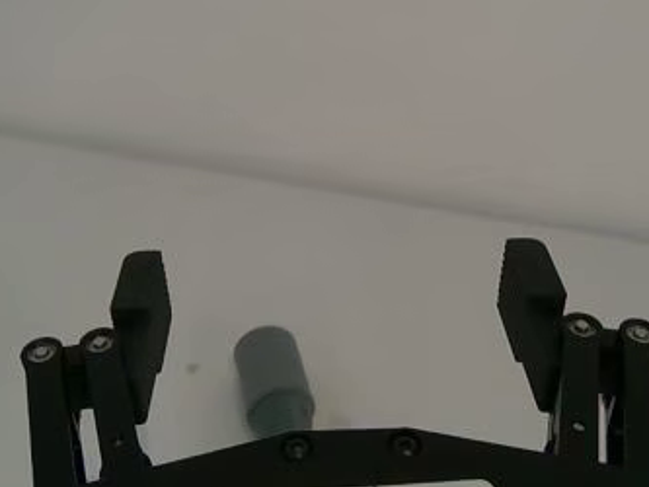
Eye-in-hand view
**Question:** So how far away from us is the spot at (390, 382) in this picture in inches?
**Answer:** 13.2 in.

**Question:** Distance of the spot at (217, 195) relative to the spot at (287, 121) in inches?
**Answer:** 2.3 in.

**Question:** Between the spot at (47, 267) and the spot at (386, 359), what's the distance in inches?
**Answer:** 6.7 in.

